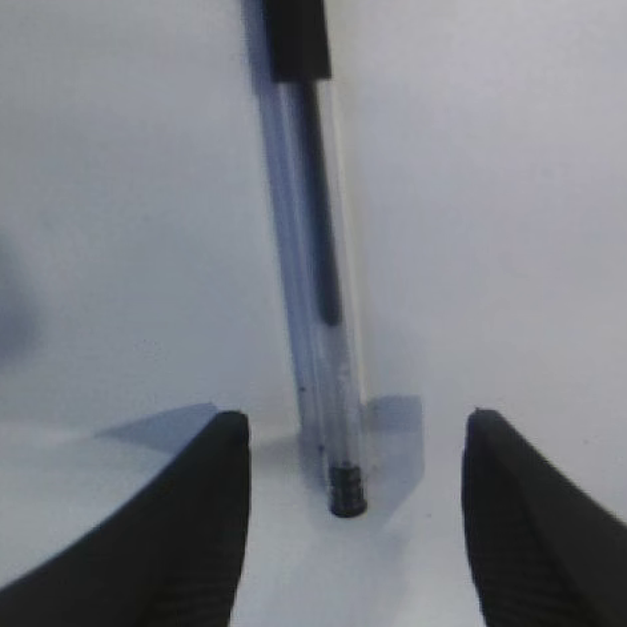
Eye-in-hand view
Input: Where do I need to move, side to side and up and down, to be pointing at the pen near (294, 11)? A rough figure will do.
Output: Move the gripper 0 inches left and 3 inches up.
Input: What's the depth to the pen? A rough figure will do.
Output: Roughly 4 inches from the viewpoint.
